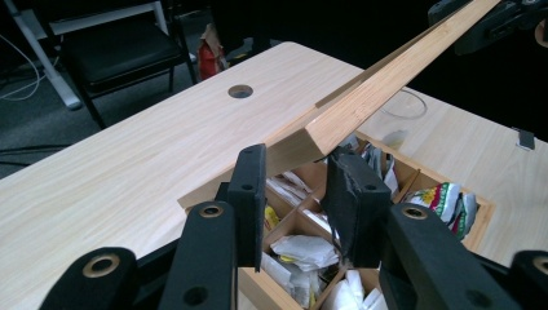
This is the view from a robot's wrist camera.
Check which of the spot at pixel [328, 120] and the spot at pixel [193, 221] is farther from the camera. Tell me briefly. Looks like the spot at pixel [328, 120].
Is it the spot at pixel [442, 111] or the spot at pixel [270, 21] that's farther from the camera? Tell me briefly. The spot at pixel [270, 21], I'd say.
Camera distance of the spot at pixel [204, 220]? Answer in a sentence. Its depth is about 0.067 m.
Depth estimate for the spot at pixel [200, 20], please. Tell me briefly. Close to 2.344 m.
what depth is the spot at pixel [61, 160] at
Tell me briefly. 0.426 m.
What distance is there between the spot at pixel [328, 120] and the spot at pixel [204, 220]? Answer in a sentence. It comes to 0.052 m.
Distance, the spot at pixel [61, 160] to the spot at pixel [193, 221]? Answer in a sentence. They're about 0.472 m apart.
